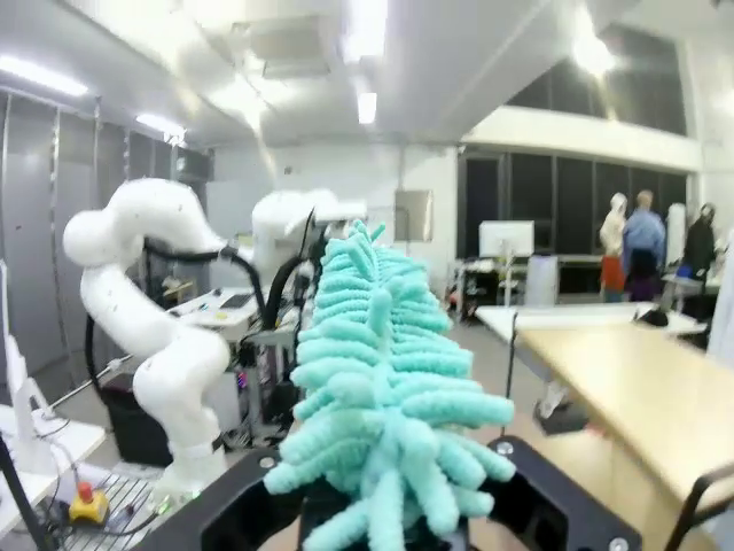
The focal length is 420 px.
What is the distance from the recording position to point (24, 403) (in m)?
0.662

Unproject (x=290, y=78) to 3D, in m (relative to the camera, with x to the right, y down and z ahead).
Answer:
(-0.642, -1.757, 3.116)

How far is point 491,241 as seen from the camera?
5.389 m

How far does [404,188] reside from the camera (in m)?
6.082

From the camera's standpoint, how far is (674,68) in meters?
5.130

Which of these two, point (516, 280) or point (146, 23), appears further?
point (516, 280)

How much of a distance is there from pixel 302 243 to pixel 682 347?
0.585 metres

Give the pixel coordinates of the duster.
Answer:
(384, 392)

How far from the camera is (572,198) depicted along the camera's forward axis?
243.07 inches

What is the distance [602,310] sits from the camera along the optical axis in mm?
2073

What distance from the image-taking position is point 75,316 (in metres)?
3.252

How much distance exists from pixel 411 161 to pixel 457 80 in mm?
2789

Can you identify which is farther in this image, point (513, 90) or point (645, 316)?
point (513, 90)

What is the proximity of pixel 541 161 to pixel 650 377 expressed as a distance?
6621 mm

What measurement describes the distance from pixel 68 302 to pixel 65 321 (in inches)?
7.23

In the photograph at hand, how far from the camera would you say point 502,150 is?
6.081 meters

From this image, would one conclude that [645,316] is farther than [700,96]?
No

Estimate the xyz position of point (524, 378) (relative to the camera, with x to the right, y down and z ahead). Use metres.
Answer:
(1.413, 0.804, 3.471)
